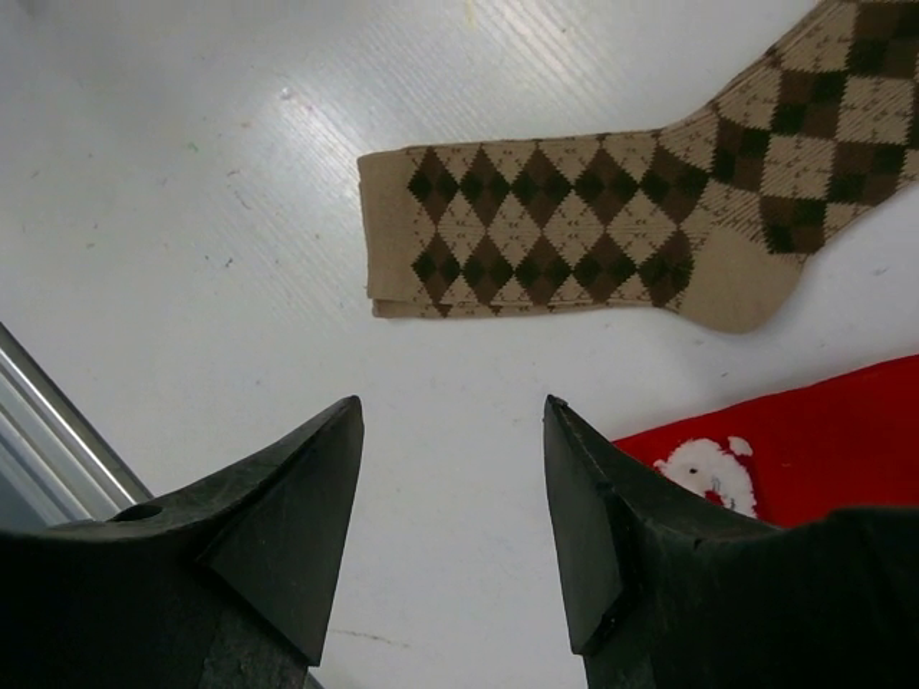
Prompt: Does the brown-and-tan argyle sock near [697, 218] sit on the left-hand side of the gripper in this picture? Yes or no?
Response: No.

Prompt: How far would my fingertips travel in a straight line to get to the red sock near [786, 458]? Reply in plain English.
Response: The distance separating the red sock near [786, 458] from the fingertips is 0.188 metres.

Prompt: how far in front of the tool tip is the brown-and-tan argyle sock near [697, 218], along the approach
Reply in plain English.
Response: The approach depth from the fingertips to the brown-and-tan argyle sock near [697, 218] is about 0.114 metres.

